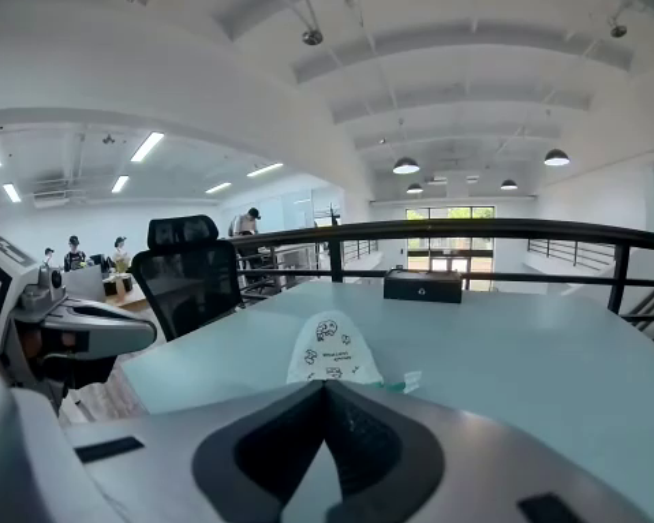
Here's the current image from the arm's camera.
What depth would a depth sensor at the camera report for the spot at (x=256, y=153) in feet? -> Roughly 9.0 ft.
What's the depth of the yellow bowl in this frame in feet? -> The camera can't see the yellow bowl from here.
